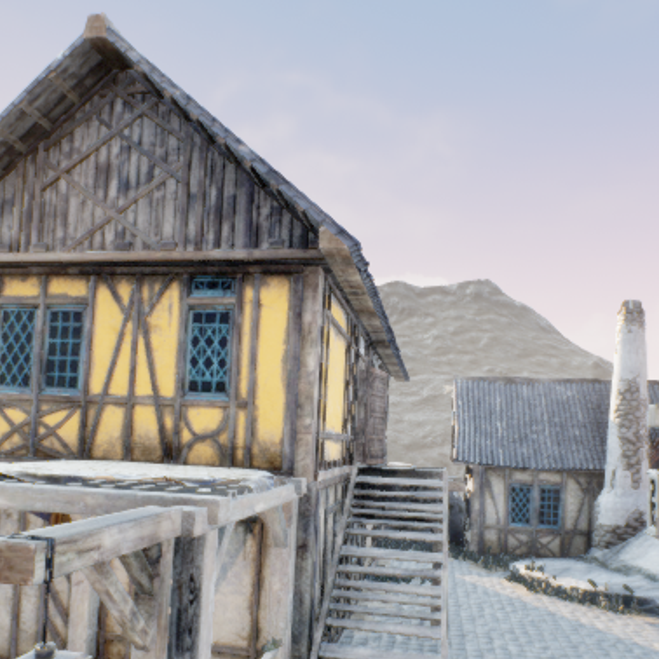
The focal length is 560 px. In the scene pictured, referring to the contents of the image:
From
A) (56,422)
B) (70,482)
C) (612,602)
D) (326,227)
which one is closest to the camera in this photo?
(70,482)

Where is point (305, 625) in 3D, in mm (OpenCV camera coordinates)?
(-316, 3924, 6895)

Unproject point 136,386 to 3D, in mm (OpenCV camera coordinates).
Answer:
(-2741, 847, 7960)

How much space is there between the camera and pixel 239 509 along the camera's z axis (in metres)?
4.90

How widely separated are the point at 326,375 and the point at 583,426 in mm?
12905

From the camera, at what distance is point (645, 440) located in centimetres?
1564

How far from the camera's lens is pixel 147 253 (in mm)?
7998

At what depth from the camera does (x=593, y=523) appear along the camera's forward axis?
53.9 feet

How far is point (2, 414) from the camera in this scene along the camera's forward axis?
8.25 m

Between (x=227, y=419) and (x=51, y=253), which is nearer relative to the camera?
(x=227, y=419)

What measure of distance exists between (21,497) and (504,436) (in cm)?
1574

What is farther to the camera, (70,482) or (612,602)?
(612,602)

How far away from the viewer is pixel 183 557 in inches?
164

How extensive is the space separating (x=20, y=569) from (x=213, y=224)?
605 centimetres

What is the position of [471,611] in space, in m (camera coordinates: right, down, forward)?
(3.08, 6.11, 11.25)

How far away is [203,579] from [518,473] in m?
15.0

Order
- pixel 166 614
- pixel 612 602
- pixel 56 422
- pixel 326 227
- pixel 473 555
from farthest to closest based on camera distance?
pixel 473 555, pixel 612 602, pixel 56 422, pixel 326 227, pixel 166 614

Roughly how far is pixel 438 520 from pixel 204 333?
18.0 feet

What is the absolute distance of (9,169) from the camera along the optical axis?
28.5 feet

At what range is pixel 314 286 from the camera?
7807mm

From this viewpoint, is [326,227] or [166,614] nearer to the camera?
[166,614]

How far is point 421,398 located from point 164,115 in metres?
71.4

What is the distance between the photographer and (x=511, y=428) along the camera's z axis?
59.1ft
